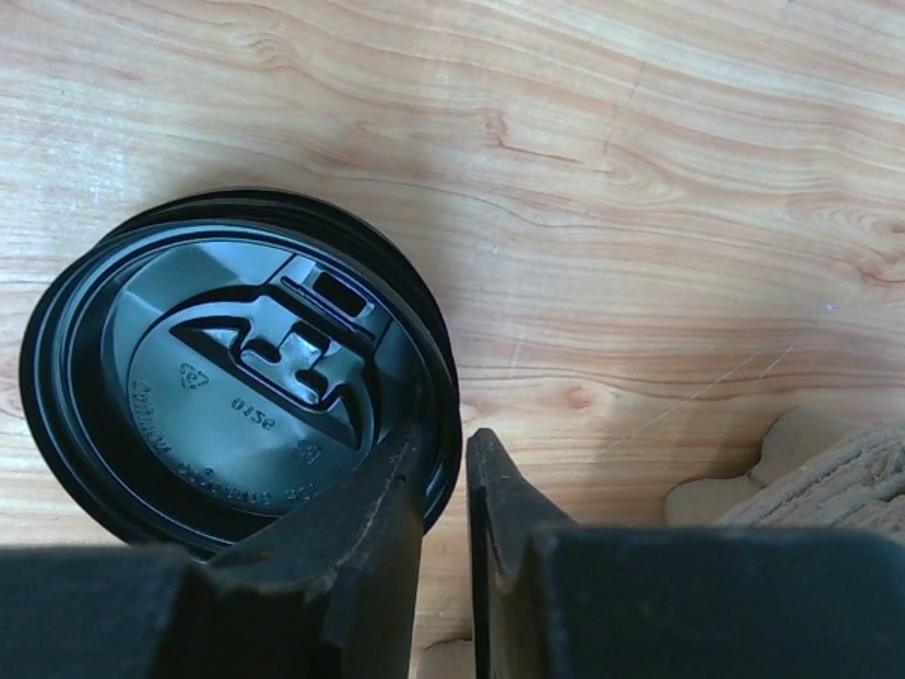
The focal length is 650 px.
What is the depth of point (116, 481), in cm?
14.6
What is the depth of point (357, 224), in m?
0.147
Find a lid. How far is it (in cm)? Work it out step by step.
Position in the image: (235, 352)
Edge pixels: (23, 399), (447, 342)
Size in pixels = √((447 - 23)² + (399 - 342)²) = 428 px
Actual size ≈ 8.9 cm
Depth = focal length · actual size / size in pixels = 650 · 8.9 / 428 = 13.5 cm
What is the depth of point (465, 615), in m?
0.233
